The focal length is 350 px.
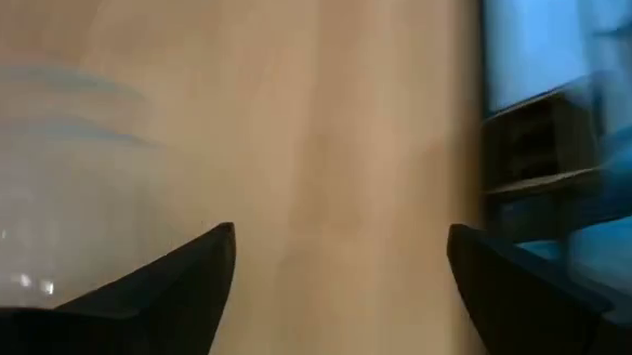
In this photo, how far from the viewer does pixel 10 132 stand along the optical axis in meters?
0.116

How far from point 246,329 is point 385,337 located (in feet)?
0.205

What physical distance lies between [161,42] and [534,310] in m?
0.153

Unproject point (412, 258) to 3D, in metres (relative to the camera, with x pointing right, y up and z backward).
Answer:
(0.046, -0.038, -0.168)

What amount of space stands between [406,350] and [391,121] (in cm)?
10.8

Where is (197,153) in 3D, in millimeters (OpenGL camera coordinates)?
(-47, 10, -138)

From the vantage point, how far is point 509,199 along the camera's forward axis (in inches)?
7.68

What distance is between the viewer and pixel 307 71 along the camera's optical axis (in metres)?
0.164

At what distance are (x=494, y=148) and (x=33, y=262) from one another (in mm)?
221

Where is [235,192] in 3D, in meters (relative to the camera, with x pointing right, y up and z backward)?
(-0.033, -0.006, -0.141)

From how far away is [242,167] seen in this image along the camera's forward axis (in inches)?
5.68

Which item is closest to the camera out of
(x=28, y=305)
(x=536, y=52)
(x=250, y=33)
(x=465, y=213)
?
(x=28, y=305)

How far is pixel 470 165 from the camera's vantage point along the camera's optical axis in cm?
19.4

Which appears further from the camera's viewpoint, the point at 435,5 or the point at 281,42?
the point at 435,5

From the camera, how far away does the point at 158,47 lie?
0.141m

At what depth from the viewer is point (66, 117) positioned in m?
0.123

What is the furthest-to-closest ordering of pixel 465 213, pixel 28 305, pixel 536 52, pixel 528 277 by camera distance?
1. pixel 536 52
2. pixel 465 213
3. pixel 28 305
4. pixel 528 277

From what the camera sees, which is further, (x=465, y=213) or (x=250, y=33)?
(x=465, y=213)

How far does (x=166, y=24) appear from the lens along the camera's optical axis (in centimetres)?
14.3

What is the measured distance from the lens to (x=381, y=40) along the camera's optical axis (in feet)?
0.611

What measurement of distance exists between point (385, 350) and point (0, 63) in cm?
18.6

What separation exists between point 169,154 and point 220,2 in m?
0.074
